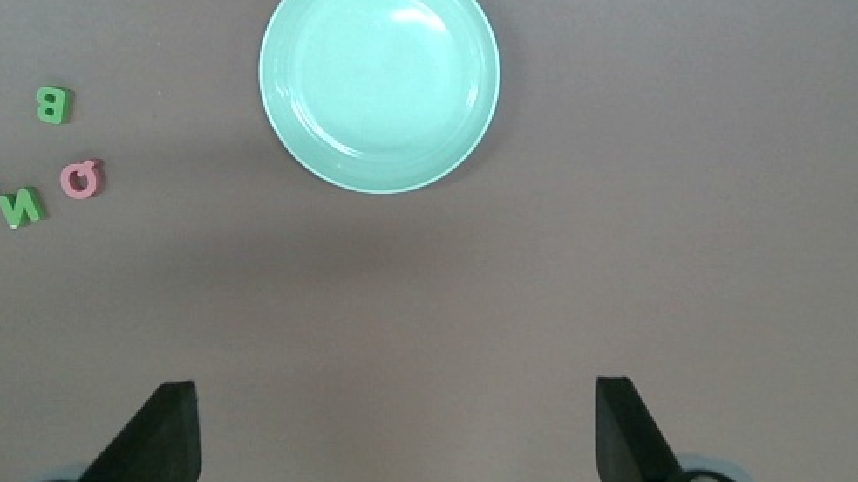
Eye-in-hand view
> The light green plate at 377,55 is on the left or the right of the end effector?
That's left.
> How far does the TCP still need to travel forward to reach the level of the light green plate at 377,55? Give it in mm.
Something like 423 mm.
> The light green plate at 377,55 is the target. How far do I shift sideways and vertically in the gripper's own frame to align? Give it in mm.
You'd move 40 mm to the left and 89 mm up.
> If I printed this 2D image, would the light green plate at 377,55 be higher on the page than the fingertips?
Yes.
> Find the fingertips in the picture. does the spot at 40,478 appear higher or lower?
The spot at 40,478 is lower in the picture.
